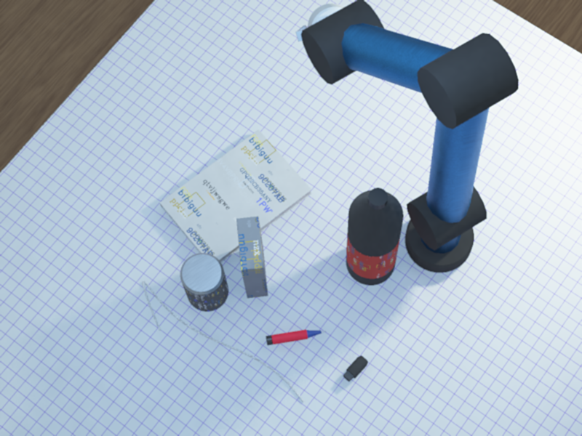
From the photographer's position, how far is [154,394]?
6.486 feet

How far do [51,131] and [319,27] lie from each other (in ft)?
2.255

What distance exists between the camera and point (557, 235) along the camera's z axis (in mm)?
2059

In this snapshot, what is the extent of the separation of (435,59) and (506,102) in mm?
671

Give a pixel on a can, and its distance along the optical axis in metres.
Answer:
[204,282], 1.931 metres

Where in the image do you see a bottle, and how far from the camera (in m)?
[373,236], 1.813 m

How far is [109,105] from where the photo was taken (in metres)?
2.176

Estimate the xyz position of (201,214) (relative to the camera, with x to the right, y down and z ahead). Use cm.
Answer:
(-16.0, -0.6, 207.2)

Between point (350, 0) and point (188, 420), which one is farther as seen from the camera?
point (350, 0)

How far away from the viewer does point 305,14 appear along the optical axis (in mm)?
2235

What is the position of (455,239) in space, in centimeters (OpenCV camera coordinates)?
(27.9, 3.6, 196.1)

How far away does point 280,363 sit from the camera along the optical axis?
1990 mm

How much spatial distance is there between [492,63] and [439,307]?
25.03 inches

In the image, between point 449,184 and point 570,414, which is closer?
point 449,184

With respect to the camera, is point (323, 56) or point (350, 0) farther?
point (350, 0)

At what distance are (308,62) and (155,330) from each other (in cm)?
59.0

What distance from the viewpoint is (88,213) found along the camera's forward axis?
2.100m

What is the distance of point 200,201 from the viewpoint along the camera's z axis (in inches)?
81.92

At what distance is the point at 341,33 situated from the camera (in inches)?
66.16
